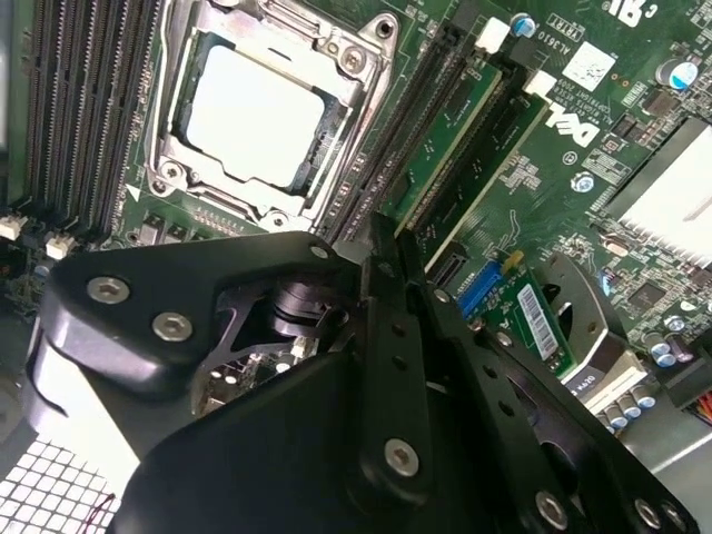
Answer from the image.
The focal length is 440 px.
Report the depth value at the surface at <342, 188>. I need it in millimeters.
177 mm, roughly.
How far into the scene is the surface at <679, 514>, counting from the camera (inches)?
Roughly 3.2 in from the viewpoint.
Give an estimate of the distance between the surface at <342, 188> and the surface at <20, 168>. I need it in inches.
It's about 5.4 in.
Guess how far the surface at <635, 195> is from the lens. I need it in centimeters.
That's 16.1 cm.
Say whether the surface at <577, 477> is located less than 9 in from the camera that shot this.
yep
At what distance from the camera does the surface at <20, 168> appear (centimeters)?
Close to 18.5 cm.
